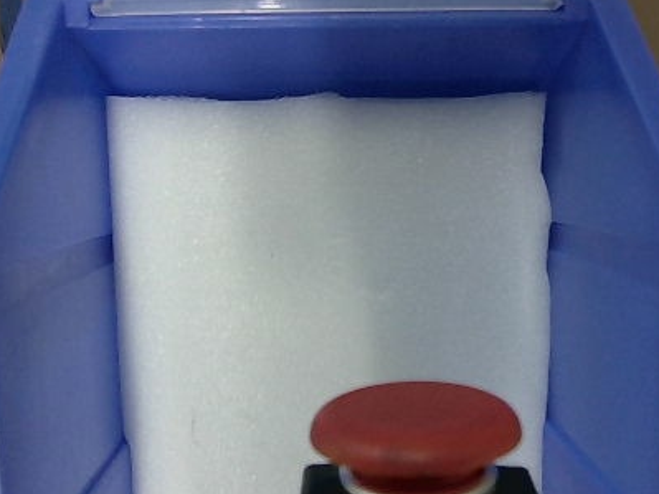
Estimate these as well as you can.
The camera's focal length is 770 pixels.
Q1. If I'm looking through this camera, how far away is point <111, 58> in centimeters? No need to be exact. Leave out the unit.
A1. 27

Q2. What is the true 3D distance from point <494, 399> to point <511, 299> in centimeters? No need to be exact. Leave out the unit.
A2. 15

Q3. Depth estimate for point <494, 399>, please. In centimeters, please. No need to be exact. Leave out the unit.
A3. 16

